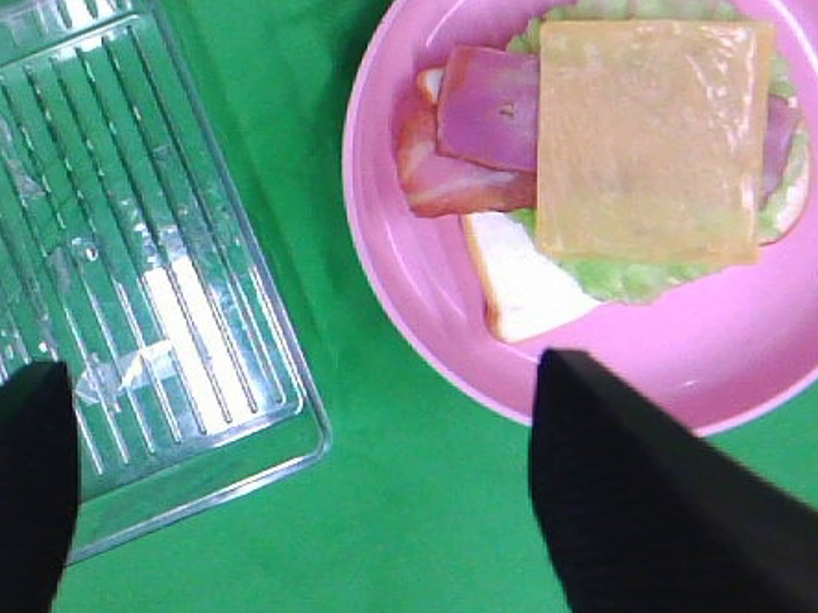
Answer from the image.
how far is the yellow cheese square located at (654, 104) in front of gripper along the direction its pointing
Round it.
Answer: ~0.22 m
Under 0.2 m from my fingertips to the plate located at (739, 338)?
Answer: No
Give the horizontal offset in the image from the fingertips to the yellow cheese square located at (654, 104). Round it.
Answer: Right: 0.13 m
